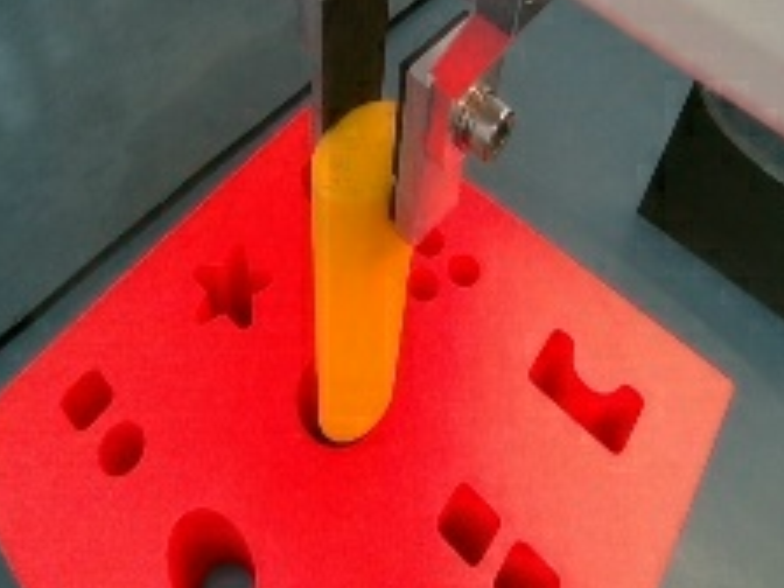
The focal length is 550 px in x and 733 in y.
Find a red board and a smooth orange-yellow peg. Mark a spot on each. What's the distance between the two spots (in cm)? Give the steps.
Red board: pixel (498, 547), depth ≈ 19.6 cm
Smooth orange-yellow peg: pixel (362, 264), depth ≈ 15.5 cm
Offset across the image ≈ 9.1 cm
Depth offset = 19.6 - 15.5 = 4.1 cm
Straight-line distance = sqrt(offset across the image^2 + depth offset^2) = sqrt(9.1^2 + 4.1^2) = 10.0 cm
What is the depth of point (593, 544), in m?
0.196
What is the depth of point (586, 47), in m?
0.417
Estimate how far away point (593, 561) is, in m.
0.193
